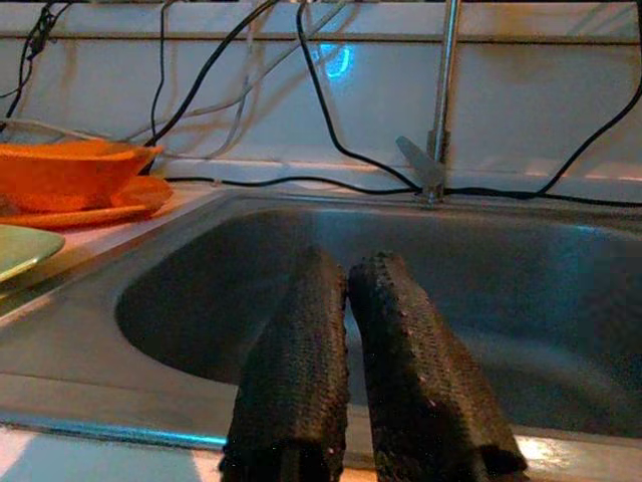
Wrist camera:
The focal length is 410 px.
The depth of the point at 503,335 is 45.3 centimetres.
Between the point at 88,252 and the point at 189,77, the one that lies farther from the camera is the point at 189,77.
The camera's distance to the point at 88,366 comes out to 15.2 centimetres.
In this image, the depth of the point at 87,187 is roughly 38.3 centimetres.
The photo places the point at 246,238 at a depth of 44.4 centimetres.
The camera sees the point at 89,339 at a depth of 17.5 centimetres.
